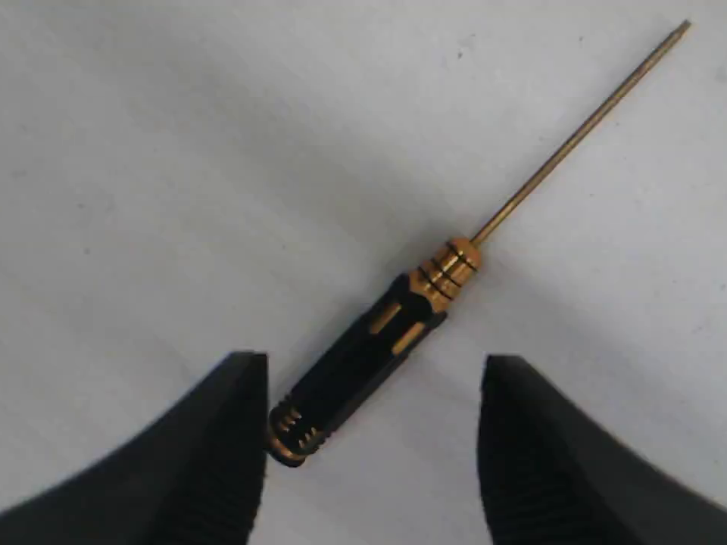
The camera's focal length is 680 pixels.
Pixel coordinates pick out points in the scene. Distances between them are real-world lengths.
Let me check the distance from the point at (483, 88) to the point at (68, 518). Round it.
15 centimeters

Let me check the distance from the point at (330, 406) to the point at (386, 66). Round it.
10 centimeters

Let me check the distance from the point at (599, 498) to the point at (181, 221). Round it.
16 centimeters

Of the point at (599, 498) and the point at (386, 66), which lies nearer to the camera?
the point at (599, 498)

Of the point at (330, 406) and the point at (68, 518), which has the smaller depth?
the point at (68, 518)

